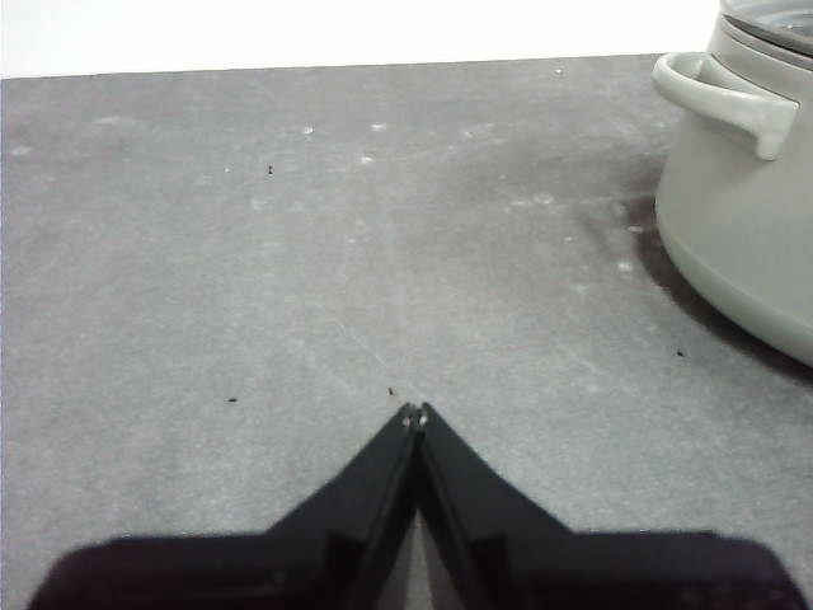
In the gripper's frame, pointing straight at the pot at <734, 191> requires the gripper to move up.
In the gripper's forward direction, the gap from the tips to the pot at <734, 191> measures 144 millimeters.
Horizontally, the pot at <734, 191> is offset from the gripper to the right.
